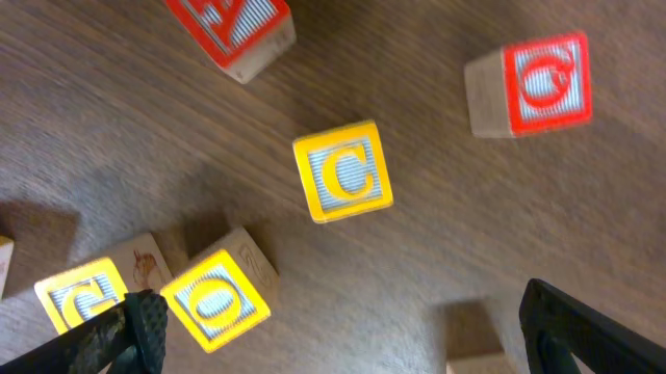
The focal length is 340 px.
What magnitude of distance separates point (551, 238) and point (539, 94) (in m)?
0.077

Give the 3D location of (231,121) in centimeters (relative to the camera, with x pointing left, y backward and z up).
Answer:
(4.3, -14.3, 2.8)

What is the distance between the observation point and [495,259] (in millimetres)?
158

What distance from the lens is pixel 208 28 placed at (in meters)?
0.109

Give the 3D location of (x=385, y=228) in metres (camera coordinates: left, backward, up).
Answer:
(-0.023, -0.154, -0.018)

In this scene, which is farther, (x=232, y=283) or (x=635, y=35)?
(x=635, y=35)

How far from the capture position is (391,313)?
160 mm

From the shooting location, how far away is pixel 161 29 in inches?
5.39

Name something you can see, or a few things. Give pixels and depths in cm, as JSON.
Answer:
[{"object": "block", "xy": [234, 25], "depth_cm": 10.9}]

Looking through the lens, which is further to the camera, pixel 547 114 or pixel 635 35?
pixel 635 35

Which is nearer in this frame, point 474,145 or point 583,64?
point 583,64

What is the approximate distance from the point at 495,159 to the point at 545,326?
3.53 inches

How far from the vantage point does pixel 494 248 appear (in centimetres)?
15.8

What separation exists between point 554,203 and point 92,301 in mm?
196

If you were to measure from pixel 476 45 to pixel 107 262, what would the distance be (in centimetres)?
16.8

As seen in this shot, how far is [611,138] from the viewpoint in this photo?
15.2 centimetres

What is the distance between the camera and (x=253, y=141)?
0.476 feet

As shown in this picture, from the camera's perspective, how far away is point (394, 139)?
14.8 centimetres
